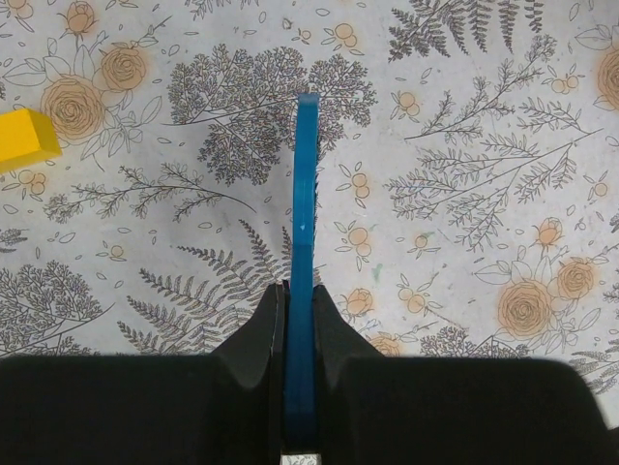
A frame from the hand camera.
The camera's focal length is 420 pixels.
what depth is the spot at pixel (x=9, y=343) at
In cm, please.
26.4 centimetres.
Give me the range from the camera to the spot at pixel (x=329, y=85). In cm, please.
27.0 centimetres.
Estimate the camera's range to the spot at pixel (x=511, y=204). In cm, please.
28.3 centimetres.
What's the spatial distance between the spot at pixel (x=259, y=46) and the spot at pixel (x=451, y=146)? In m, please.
0.141 metres.
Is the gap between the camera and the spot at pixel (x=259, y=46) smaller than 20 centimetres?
Nope.
